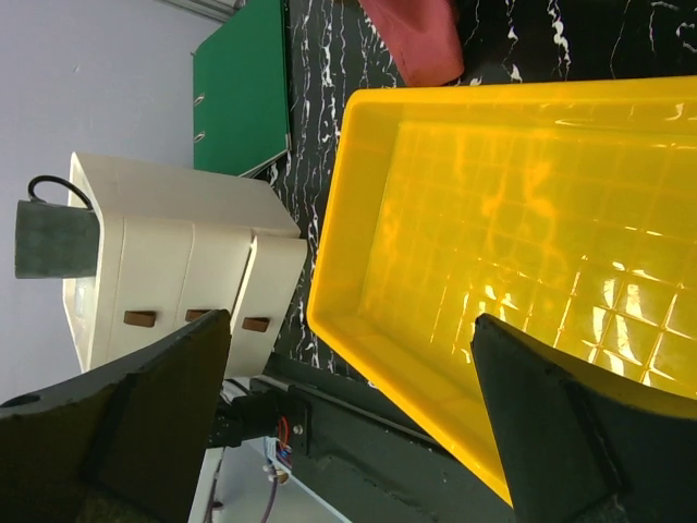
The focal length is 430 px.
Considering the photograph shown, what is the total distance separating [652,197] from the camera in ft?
0.826

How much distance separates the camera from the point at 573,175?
0.291 meters

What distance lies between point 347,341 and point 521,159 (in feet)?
0.735

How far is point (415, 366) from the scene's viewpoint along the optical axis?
1.280 ft

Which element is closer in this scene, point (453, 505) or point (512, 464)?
point (512, 464)

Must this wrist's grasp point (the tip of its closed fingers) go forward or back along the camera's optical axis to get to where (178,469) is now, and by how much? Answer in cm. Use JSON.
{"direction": "back", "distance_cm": 4.2}

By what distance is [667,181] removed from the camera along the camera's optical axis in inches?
9.70

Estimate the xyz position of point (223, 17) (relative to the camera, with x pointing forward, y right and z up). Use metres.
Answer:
(0.913, -0.279, 0.536)

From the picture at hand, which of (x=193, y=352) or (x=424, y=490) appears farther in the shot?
(x=424, y=490)

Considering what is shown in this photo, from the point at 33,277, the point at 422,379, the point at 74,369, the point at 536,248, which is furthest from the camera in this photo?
the point at 74,369

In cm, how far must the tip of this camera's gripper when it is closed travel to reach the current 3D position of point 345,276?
31.6

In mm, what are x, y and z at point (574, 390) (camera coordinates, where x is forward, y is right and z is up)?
(80, 42, -24)

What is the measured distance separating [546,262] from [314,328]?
0.243 metres

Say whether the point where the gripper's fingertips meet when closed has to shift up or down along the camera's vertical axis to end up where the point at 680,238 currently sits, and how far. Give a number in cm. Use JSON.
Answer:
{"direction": "up", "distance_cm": 3.5}

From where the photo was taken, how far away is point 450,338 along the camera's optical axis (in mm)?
376

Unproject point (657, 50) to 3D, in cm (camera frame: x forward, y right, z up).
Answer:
(25.5, 18.4, 13.0)

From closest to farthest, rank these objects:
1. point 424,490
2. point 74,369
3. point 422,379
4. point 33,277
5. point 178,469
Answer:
1. point 178,469
2. point 422,379
3. point 424,490
4. point 33,277
5. point 74,369

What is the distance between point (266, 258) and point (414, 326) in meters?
0.244

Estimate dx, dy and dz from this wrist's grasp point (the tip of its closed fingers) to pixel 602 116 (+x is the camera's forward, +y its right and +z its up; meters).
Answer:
(0.092, 0.145, 0.105)

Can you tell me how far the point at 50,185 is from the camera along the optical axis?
736 millimetres

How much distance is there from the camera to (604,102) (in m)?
0.220

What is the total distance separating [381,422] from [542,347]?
37.9 centimetres

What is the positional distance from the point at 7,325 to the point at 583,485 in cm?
88.0

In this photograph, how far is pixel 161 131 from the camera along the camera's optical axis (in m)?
0.844

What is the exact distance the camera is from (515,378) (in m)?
0.108

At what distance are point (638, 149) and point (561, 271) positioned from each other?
0.089m
